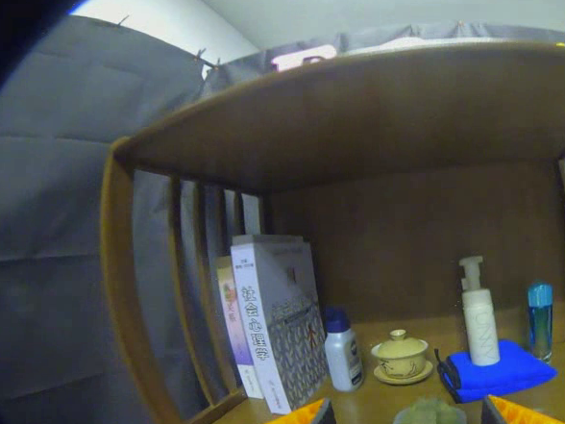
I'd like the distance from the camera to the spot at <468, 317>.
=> It's 0.350 m away.
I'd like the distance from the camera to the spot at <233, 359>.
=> It's 0.402 m away.
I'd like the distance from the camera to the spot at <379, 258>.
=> It's 0.497 m away.
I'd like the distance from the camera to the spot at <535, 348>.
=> It's 0.287 m away.
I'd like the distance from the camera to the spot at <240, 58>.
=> It's 1.459 m away.
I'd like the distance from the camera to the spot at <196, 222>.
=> It's 0.425 m away.
